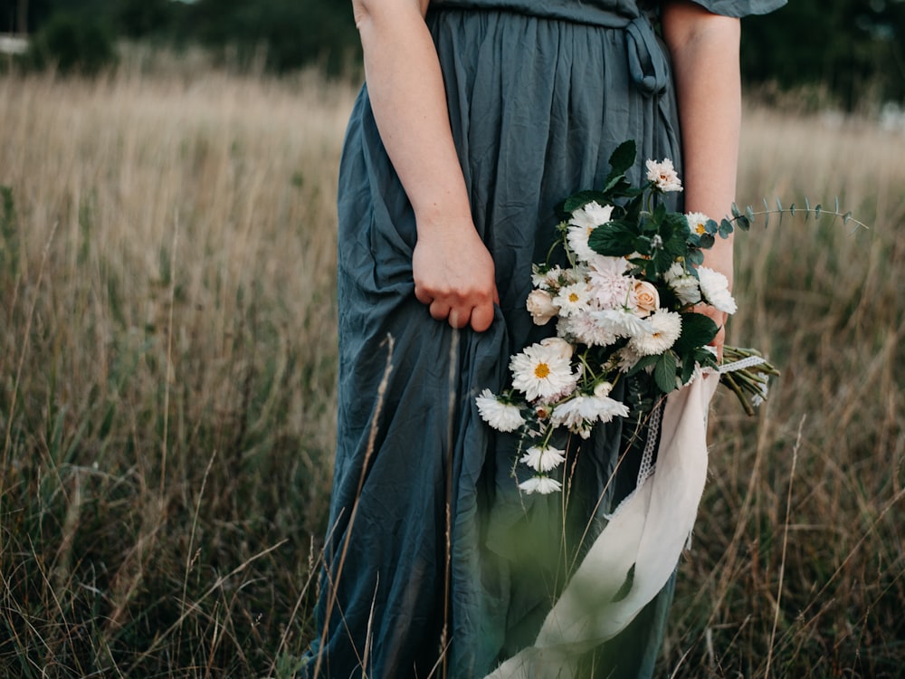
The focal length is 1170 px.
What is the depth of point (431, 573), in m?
1.281
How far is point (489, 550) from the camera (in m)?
1.266
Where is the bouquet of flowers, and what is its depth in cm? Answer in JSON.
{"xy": [618, 315], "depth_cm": 112.4}
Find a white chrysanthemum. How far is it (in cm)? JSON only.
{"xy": [586, 413], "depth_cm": 115.4}
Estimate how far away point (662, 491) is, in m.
1.257
